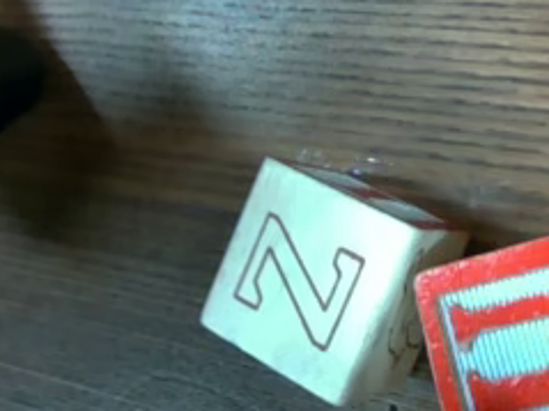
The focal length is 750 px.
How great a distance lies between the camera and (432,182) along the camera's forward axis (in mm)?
137

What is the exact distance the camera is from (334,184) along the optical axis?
0.390 ft

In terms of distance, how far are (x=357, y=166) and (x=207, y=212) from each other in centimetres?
3.6

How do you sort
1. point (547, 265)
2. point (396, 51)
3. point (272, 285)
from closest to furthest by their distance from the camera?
1. point (547, 265)
2. point (272, 285)
3. point (396, 51)

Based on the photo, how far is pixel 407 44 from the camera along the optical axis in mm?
141

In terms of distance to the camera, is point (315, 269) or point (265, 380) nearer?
point (315, 269)

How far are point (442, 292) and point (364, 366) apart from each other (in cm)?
1.7

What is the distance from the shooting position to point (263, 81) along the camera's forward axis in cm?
15.7

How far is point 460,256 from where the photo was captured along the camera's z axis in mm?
131

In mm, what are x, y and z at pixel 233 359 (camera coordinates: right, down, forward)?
(-8, 31, 158)

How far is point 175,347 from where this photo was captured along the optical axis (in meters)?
0.165

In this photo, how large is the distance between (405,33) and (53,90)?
8.9cm

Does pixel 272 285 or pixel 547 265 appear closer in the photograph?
pixel 547 265

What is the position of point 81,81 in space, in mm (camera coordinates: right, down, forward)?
(-44, -29, 182)

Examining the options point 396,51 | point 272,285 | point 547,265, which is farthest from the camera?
point 396,51

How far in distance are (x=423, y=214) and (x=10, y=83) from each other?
10.1 cm

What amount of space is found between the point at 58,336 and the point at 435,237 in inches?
4.06

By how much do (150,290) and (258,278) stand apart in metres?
0.055

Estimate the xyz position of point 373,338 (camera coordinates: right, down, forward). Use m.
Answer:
(0.015, 0.020, 0.111)

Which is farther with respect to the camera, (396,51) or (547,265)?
(396,51)

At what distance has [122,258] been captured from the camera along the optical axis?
0.569ft

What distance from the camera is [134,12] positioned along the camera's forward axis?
175 millimetres

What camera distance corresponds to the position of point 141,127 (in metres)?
0.173
